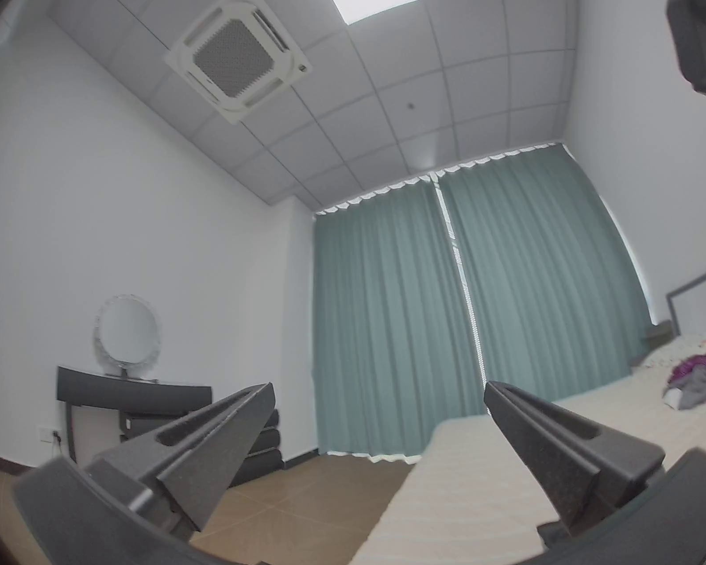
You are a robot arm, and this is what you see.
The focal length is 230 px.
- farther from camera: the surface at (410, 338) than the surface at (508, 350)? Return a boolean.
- true
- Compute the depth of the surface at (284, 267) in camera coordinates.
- roughly 7.7ft
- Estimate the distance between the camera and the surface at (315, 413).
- roughly 7.1ft
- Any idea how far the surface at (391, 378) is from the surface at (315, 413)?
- roughly 3.0ft
